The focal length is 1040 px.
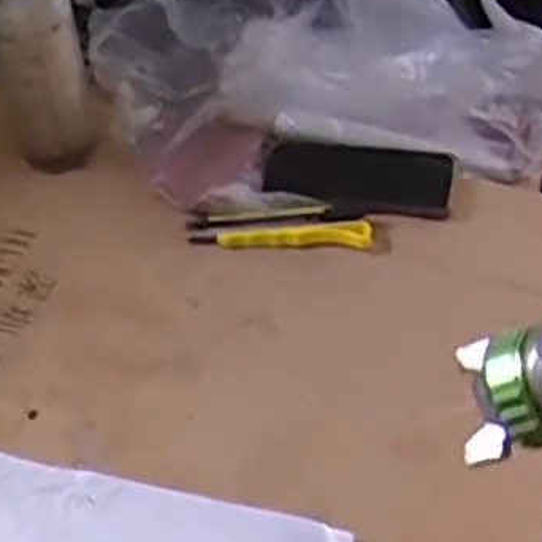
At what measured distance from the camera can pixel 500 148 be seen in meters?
0.95

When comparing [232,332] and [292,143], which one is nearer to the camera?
[232,332]

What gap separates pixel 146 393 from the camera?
0.77 metres

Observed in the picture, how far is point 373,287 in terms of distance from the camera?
0.83m

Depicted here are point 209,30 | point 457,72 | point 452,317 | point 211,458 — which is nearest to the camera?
point 211,458

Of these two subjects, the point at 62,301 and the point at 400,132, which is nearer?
the point at 62,301

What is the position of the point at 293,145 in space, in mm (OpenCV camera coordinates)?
(21, -115, 958)

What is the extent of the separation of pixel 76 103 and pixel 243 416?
0.34 meters

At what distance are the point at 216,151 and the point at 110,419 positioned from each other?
12.55 inches

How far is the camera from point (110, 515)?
68.7 cm

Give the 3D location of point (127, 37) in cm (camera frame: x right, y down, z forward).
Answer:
(-13.3, -21.7, 97.2)

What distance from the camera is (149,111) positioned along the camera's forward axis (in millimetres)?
931

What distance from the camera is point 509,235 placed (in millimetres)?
860

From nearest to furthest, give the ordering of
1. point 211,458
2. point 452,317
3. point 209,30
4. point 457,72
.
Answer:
point 211,458 → point 452,317 → point 457,72 → point 209,30

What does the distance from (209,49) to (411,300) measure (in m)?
0.36

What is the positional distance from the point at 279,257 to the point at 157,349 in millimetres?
129

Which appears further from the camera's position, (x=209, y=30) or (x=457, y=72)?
(x=209, y=30)

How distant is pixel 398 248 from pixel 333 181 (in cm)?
13.2

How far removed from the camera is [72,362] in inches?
30.93

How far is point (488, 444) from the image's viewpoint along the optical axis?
0.26 m

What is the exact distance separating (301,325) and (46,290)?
213mm

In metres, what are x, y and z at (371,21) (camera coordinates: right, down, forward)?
(0.097, -0.242, 1.018)

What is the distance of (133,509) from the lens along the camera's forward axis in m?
0.69
